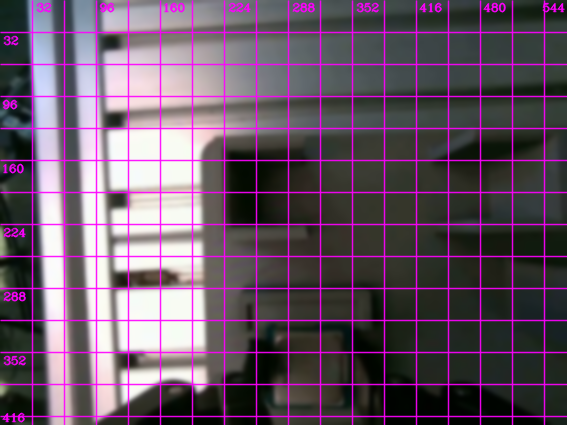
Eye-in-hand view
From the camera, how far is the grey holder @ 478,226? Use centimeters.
12.6 cm
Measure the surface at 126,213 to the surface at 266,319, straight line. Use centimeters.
8.7 cm
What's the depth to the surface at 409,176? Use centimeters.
16.3 cm
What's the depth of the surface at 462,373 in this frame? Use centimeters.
16.1 cm
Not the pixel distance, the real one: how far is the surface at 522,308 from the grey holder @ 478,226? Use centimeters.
5.9 cm
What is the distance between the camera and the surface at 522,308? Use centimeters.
15.5 cm
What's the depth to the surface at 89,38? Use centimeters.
17.3 cm
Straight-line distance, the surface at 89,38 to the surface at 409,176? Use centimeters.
17.1 cm
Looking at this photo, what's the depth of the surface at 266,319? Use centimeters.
15.4 cm
